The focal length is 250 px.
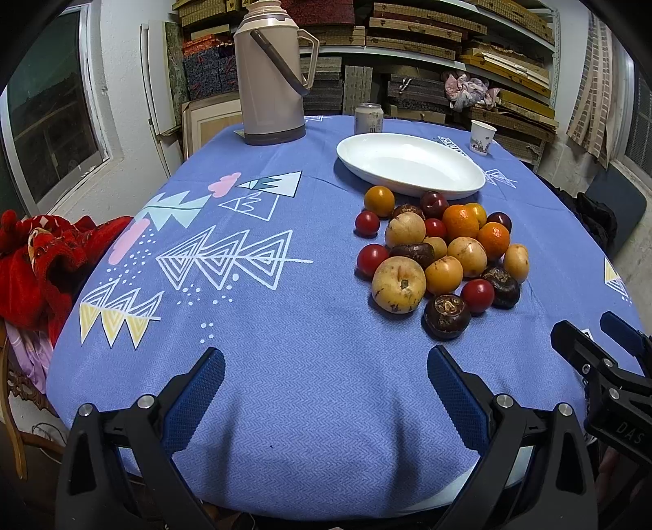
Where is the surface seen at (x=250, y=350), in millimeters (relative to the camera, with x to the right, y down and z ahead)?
(-60, 57, 185)

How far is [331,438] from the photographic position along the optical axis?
139mm

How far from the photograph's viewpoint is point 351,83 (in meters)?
1.157

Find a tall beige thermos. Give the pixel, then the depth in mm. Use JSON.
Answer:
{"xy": [270, 74], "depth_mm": 394}

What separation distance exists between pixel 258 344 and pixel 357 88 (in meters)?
1.558

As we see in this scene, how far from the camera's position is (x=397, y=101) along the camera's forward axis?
1.184m

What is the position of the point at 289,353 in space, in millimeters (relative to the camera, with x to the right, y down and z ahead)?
(-29, 58, 184)

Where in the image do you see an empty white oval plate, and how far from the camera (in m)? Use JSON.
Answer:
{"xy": [411, 164], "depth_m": 0.413}

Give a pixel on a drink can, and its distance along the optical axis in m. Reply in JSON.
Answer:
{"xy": [368, 117], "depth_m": 0.460}

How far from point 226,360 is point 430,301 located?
6.75 inches

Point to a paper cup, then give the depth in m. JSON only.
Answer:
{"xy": [483, 135], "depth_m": 0.475}

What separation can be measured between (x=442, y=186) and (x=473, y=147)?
0.327m

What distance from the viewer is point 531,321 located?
189 millimetres

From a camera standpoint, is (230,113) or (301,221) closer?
(301,221)

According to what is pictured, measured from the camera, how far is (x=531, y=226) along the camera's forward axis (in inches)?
11.92

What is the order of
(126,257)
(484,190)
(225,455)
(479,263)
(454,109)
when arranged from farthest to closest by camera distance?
(454,109), (484,190), (126,257), (479,263), (225,455)

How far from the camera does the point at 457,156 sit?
15.93 inches

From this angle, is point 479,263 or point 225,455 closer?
point 225,455

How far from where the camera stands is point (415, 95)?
1.134 m

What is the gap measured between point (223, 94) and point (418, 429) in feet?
5.590

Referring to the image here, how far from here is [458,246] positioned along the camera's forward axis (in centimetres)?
22.4
